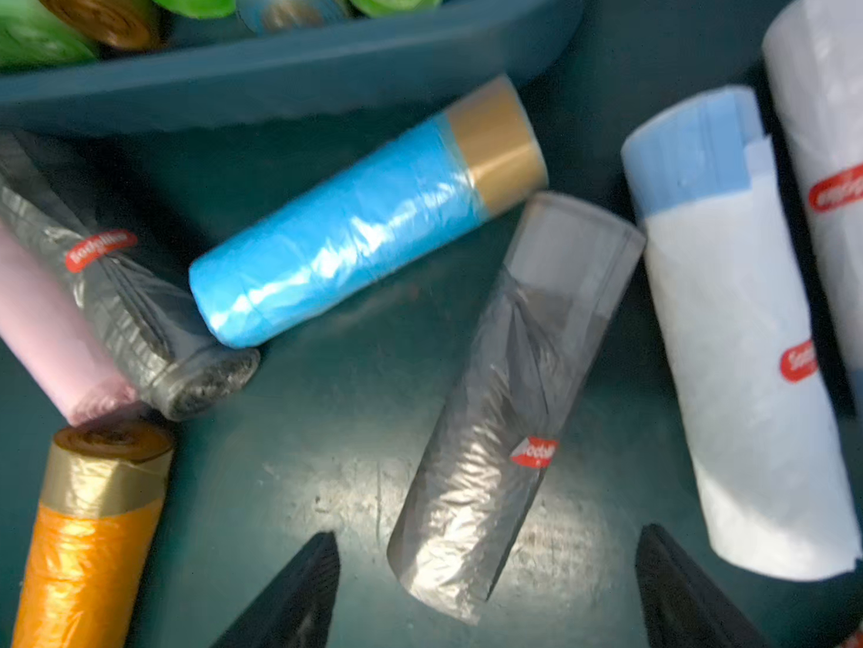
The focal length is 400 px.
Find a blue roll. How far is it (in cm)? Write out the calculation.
Pixel: (460, 167)
Endpoints: (205, 319), (529, 127)
Apparent size = √((529 - 205)² + (319 - 127)²) = 377 px
Physical size ≈ 14.7 cm
Depth = focal length · physical size / apparent size = 400 · 14.7 / 377 = 15.6 cm
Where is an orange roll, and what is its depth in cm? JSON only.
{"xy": [108, 466], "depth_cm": 18.2}
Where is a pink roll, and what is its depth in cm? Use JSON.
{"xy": [18, 280], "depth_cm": 18.9}
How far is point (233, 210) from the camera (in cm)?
20.6
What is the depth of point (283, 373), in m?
0.203
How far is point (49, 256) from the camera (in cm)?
17.6
